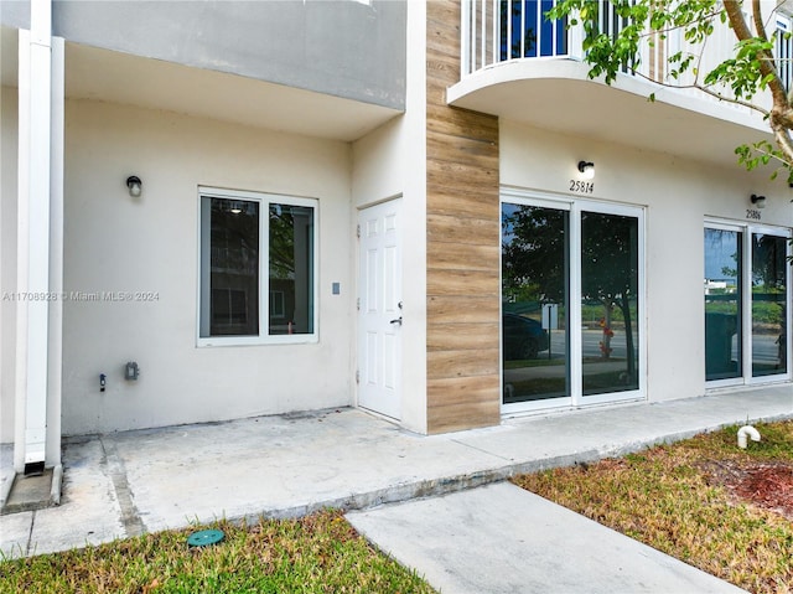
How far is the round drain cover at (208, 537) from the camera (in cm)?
266.5
